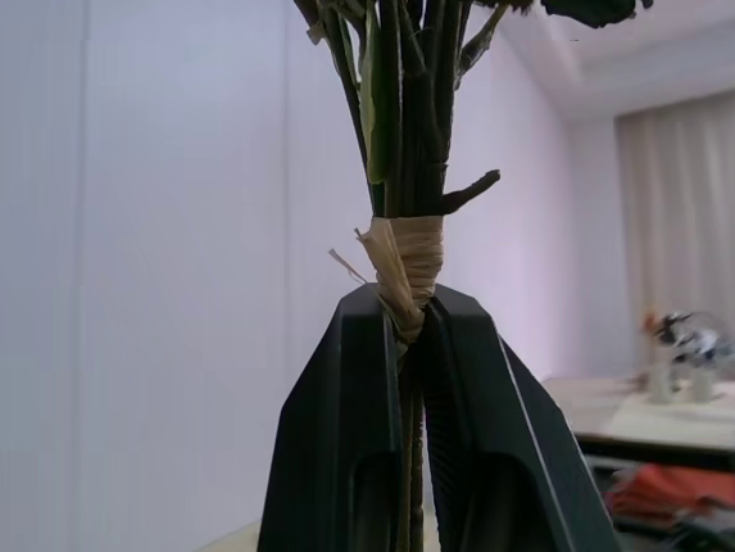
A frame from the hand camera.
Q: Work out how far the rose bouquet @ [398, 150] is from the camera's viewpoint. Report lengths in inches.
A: About 3.5 inches
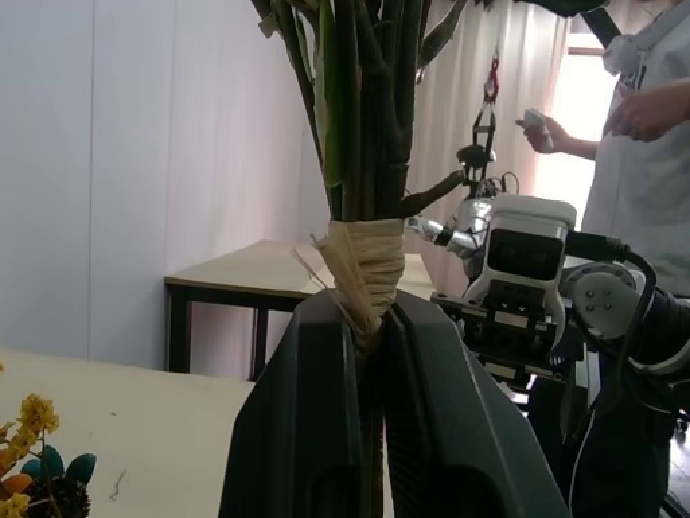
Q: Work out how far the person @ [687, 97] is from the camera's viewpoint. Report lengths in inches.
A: About 36.3 inches
